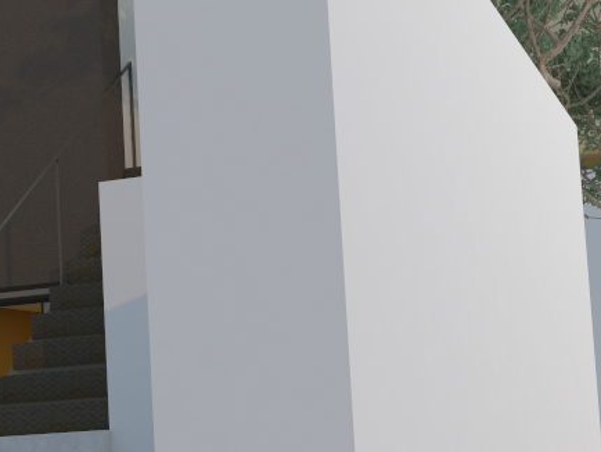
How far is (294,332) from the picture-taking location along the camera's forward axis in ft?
8.95

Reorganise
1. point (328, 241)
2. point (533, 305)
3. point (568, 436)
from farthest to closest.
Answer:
point (568, 436), point (533, 305), point (328, 241)

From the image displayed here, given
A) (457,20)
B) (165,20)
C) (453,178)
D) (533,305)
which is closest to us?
(165,20)

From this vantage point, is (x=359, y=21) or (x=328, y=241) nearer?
(x=328, y=241)

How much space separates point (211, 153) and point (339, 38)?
1.31 feet

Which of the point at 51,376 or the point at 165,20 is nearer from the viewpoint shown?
the point at 165,20

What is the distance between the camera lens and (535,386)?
15.7ft

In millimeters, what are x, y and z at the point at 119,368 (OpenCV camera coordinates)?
(-1086, 859, 7415)

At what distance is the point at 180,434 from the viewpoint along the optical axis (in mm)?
2796

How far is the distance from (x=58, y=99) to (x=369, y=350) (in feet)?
26.1

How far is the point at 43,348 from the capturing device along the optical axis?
842 centimetres

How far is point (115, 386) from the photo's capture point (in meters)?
7.41

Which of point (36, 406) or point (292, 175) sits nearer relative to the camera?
point (292, 175)

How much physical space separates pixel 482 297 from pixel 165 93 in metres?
1.54

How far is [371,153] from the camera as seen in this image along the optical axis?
3.00 m

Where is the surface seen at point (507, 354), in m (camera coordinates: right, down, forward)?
(0.74, 0.46, 4.32)

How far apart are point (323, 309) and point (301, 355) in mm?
114

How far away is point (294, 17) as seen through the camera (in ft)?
9.28

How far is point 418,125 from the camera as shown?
347 centimetres

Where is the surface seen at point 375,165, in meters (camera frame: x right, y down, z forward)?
(0.19, -0.15, 3.03)

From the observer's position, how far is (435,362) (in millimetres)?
3364

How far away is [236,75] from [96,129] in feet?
24.6

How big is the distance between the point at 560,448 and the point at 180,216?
114 inches
